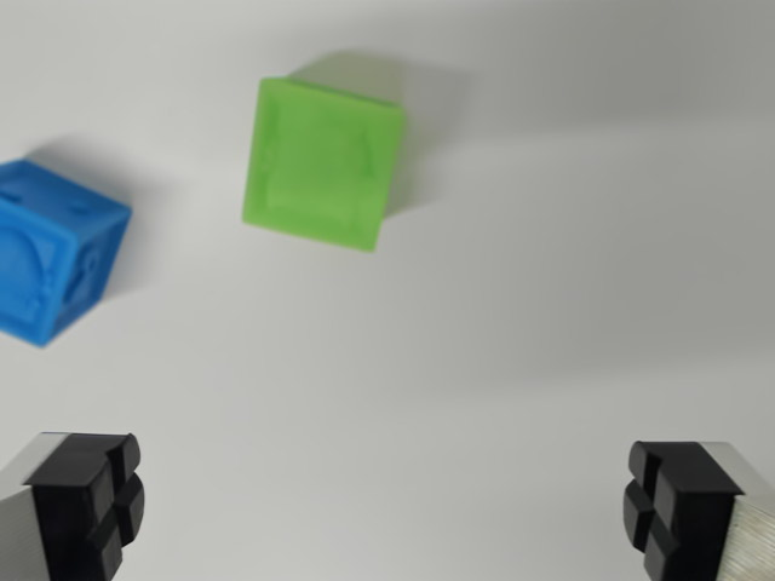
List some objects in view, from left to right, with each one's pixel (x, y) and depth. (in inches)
- blue block: [61, 239]; 9.4 in
- green block: [322, 160]; 9.0 in

